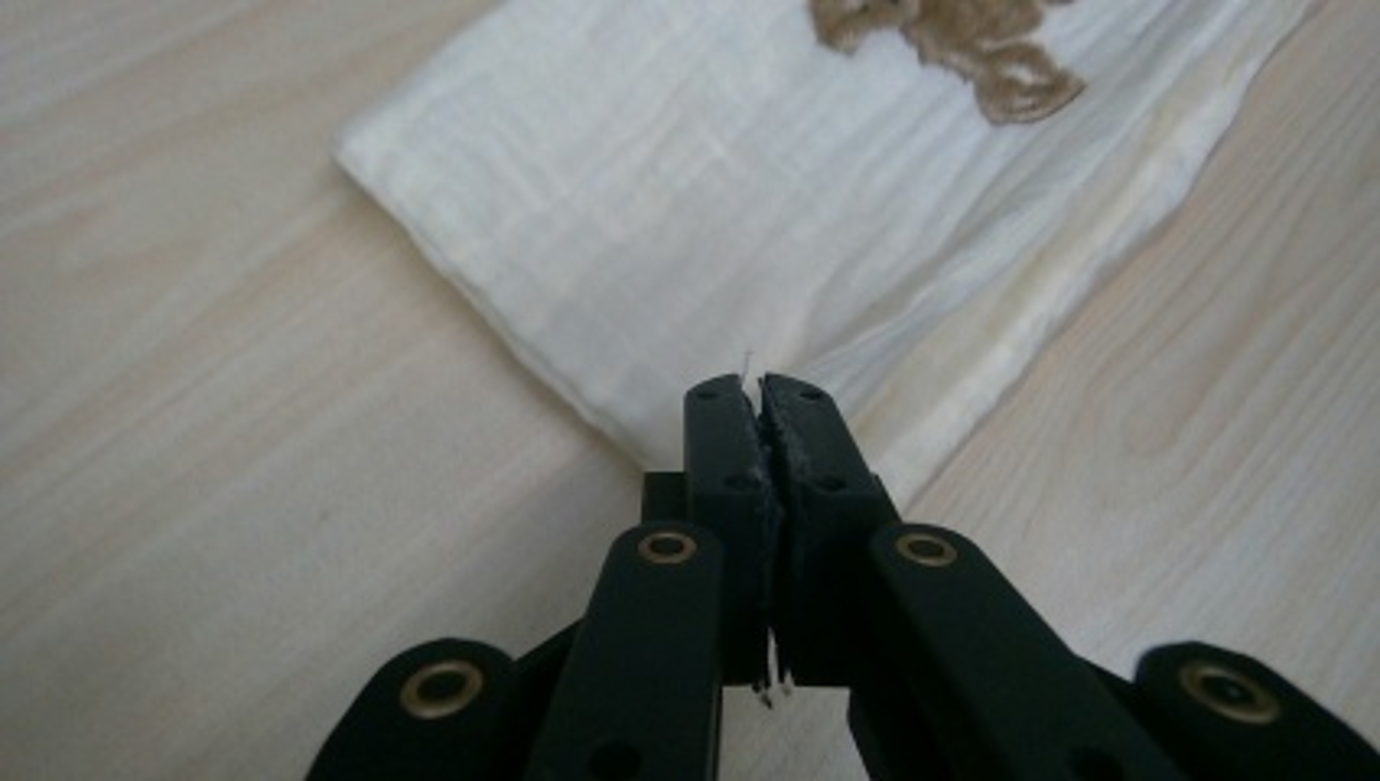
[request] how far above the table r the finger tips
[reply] 2.3 cm
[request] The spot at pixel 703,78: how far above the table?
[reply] 0.0 cm
